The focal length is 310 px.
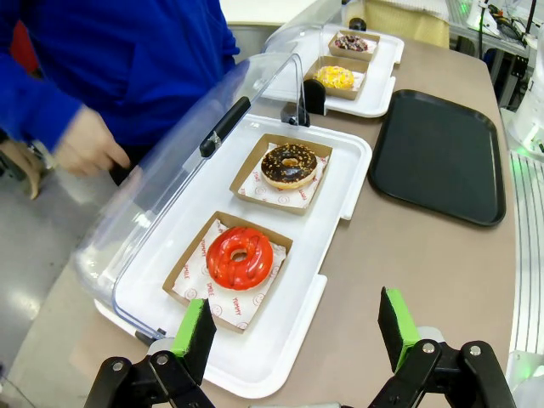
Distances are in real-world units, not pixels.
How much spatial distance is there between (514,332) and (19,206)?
296.5 cm

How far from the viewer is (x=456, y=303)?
0.368 m

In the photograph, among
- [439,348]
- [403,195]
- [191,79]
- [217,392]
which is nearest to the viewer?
[439,348]

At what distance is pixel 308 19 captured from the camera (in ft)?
1.868

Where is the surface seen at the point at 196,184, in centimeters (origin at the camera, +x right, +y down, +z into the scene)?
(-13.5, -4.2, 54.0)

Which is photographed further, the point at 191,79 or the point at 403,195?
the point at 191,79

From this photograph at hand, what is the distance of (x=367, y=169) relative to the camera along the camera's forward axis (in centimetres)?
52.0

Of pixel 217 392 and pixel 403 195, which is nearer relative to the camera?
pixel 217 392

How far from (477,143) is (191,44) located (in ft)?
2.033

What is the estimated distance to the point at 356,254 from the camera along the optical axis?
433mm

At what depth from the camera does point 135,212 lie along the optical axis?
28.6 centimetres

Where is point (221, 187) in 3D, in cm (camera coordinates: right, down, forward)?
(-8.8, -3.7, 53.0)

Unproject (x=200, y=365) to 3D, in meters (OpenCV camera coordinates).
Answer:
(-0.028, 0.061, 0.108)

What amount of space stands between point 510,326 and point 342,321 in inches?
10.35

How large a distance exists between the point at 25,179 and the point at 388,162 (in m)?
2.861

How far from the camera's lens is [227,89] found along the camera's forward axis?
364 millimetres

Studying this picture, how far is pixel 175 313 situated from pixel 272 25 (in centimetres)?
105.2

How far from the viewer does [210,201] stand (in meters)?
0.514

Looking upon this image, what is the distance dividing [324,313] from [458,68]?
81.9 centimetres

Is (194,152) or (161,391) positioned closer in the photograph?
(161,391)

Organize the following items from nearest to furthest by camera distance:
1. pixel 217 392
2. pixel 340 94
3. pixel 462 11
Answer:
1. pixel 217 392
2. pixel 340 94
3. pixel 462 11

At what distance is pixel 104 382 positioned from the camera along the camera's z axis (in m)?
0.077

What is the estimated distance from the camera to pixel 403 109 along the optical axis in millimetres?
623
